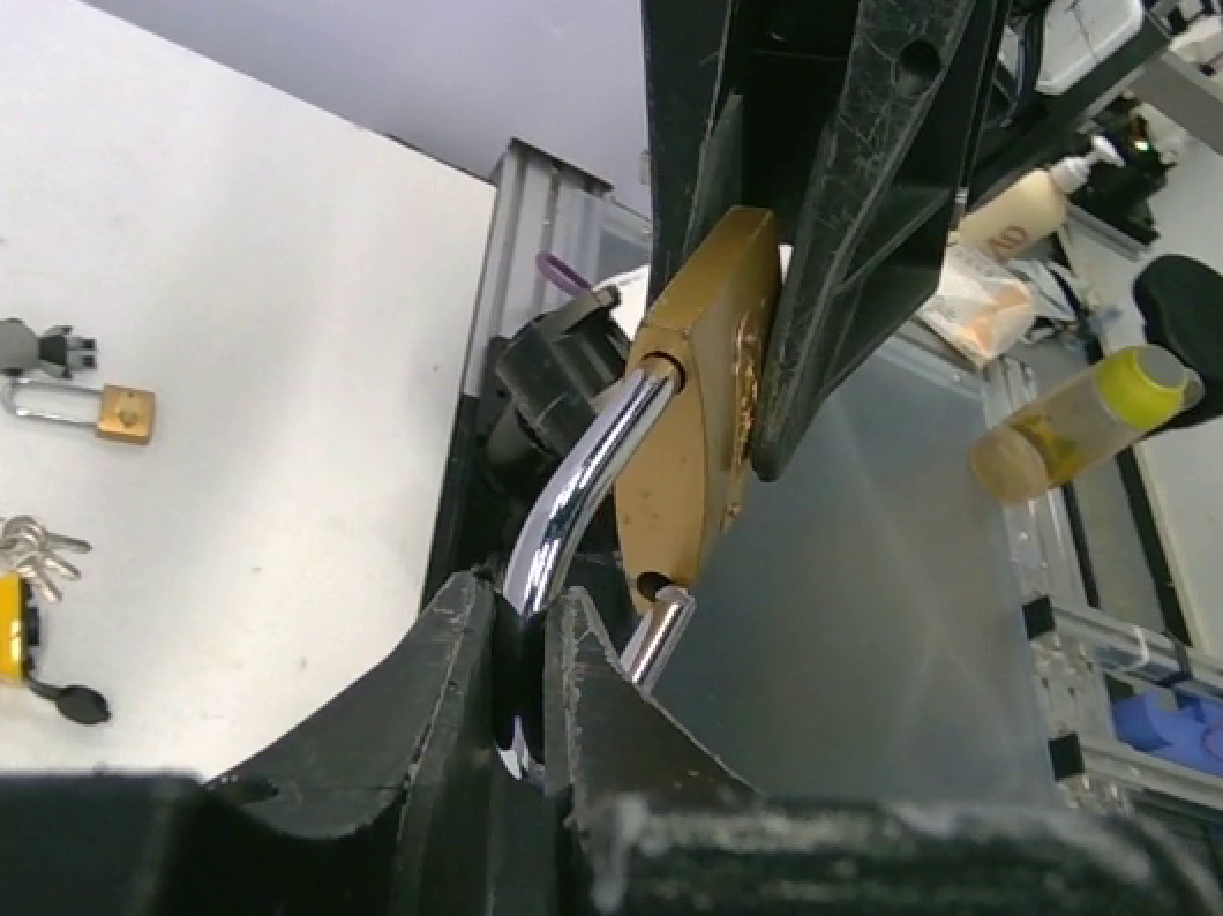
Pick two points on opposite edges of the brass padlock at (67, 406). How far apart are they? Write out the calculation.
True size ≈ 7.7 cm
Edge pixels: (0, 397), (153, 418)
Apparent size = √((153 - 0)² + (418 - 397)²) = 154 px
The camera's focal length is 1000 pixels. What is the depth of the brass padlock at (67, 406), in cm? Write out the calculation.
Distance = focal length × true size / apparent size = 1000 × 7.7 / 154 = 50.0 cm
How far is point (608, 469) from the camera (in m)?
0.15
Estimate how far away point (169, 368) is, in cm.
57.3
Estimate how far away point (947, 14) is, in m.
0.17
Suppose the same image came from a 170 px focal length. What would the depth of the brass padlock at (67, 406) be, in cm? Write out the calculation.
Distance = focal length × true size / apparent size = 170 × 7.7 / 154 = 8.5 cm
